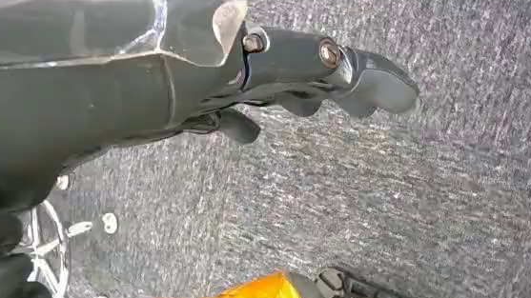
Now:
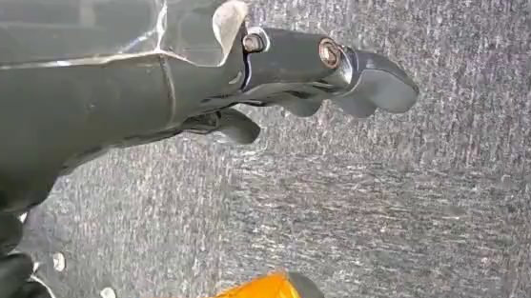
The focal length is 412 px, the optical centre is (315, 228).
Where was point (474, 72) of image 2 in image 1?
[522, 43]
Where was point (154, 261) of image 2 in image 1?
[159, 193]
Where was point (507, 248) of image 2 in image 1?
[520, 232]
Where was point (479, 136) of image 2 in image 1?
[514, 113]
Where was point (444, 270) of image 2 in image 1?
[452, 245]
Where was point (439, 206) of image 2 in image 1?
[459, 180]
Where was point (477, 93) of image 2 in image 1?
[520, 66]
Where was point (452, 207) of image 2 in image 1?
[471, 182]
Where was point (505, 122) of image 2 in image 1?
out of view
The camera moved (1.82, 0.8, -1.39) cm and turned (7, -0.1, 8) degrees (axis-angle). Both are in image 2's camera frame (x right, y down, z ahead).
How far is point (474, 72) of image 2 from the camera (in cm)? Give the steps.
Same point in image 1: (522, 43)
Lens distortion: small
With the camera's turn undone = (522, 43) rotated by (-7, 0.1, -8) degrees = (490, 75)
Shift in x = 490 - 474 = 16 px
Pixels from centre = 490 - 315 = 175 px
Depth = (focal length · move right - pixels from centre · move ahead) / shift = (412 · 1.82 - 175 · (-1.39)) / 16 = (749.84 - (-243.25)) / 16 = 993.09 / 16 = 62.1 cm
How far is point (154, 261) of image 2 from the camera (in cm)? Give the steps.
Same point in image 1: (159, 193)
Lens distortion: small
With the camera's turn undone = (159, 193) rotated by (-7, 0.1, -8) degrees = (160, 265)
Shift in x = 160 - 154 = 6 px, too small to triangulate
Depth by eye ≈ 94.7 cm
